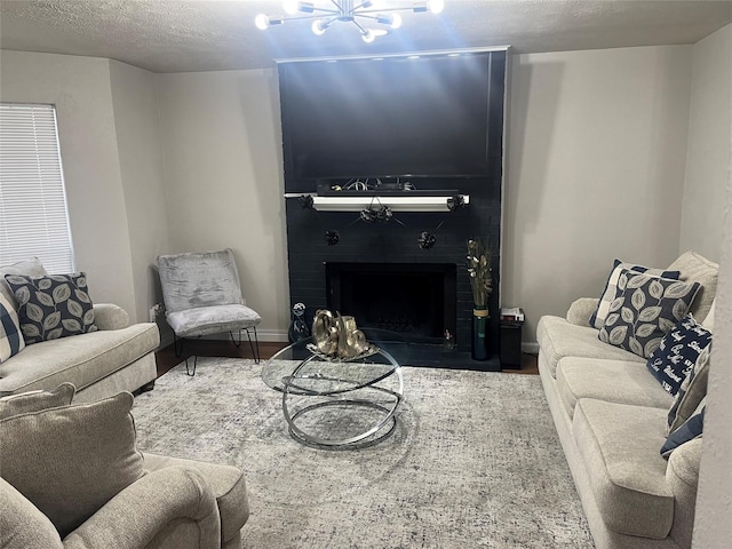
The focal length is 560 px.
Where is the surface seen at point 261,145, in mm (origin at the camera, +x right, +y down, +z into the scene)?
(-902, -1109, 4848)

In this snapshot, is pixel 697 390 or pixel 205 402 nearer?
pixel 697 390

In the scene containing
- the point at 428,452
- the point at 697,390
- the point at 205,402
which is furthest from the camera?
the point at 205,402

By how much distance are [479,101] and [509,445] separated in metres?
2.44

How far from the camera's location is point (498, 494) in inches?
103

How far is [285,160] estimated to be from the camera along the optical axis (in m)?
4.63

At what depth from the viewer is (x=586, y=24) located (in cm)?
345

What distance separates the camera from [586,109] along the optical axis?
4270 millimetres

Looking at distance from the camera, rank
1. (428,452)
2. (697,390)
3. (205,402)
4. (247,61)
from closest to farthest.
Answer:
(697,390) → (428,452) → (205,402) → (247,61)

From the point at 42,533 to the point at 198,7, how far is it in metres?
2.68

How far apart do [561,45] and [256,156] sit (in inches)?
101

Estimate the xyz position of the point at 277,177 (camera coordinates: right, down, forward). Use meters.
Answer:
(-0.77, -0.84, 4.87)

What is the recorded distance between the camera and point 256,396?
3848 mm

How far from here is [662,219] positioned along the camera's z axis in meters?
4.30

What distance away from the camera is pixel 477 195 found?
14.3ft

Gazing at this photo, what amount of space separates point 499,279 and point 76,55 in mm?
3615

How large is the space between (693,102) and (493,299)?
201cm

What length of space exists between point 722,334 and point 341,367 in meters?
2.83

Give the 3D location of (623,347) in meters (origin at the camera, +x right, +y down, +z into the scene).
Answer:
(1.48, 0.42, 3.22)

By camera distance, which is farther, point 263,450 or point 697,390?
point 263,450

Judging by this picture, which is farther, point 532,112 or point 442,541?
point 532,112

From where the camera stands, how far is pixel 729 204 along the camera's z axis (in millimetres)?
629

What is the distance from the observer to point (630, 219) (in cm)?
435
